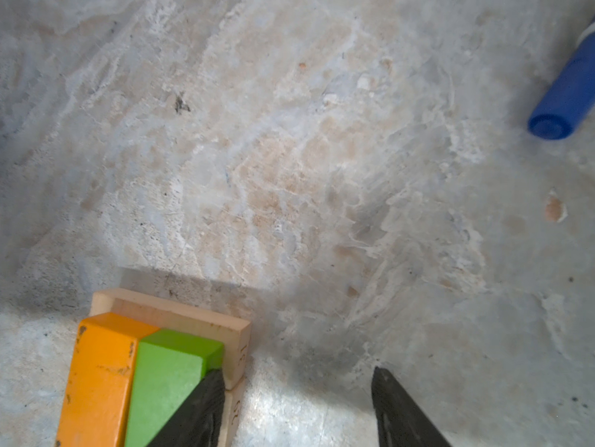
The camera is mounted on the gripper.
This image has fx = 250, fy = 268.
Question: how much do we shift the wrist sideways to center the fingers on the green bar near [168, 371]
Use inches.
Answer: In the left-right direction, the green bar near [168, 371] is displaced from the claw by 1.9 inches to the left.

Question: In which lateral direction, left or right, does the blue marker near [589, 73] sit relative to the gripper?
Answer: Aligning the TCP with the blue marker near [589, 73] requires a shift to the right.

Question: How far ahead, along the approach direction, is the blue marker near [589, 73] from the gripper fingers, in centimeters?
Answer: The axial distance from the jaws to the blue marker near [589, 73] is 4.1 centimeters.

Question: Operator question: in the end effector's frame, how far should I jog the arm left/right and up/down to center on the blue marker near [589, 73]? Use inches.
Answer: The in-plane displacement from the gripper axis to the blue marker near [589, 73] amounts to 4.1 inches to the right and 3.8 inches up.

